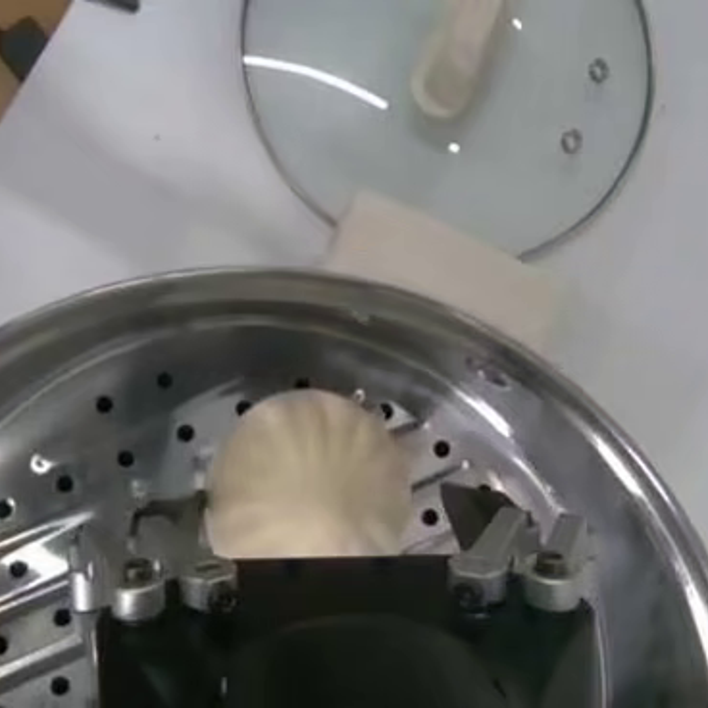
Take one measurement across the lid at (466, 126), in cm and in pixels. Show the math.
True span: about 26.9 cm
Endpoints: (258, 126), (645, 126)
Span in pixels = 645 - 258 = 387 px
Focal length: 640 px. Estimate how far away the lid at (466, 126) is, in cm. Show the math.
Depth = focal length * true span / span in pixels = 640 * 26.9 / 387 = 44.5 cm
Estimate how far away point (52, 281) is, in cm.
39.2
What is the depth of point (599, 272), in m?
0.429
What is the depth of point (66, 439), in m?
0.260
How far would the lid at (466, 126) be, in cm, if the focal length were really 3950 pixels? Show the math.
Depth = focal length * true span / span in pixels = 3950 * 26.9 / 387 = 274.6 cm
